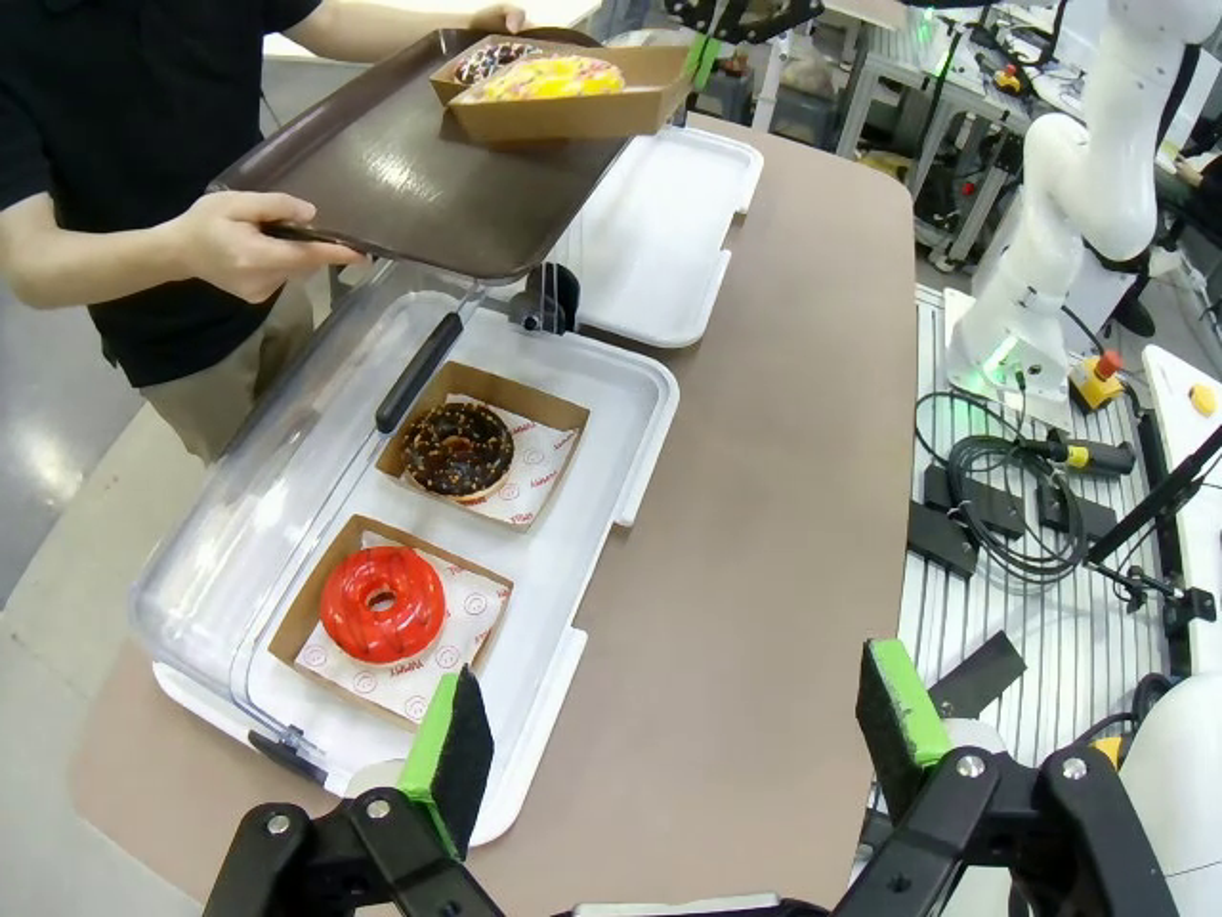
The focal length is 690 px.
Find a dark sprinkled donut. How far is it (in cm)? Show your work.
Position in the image: (461, 447)
Edge pixels: (405, 452), (512, 452)
Apparent size = 512 - 405 = 107 px
Real size ≈ 9.0 cm
Depth = focal length × real size / apparent size = 690 × 9.0 / 107 = 58.0 cm
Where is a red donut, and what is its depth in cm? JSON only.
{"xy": [384, 600], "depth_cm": 48.8}
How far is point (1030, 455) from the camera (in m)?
0.855
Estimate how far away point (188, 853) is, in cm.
38.2
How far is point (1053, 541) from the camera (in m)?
0.798
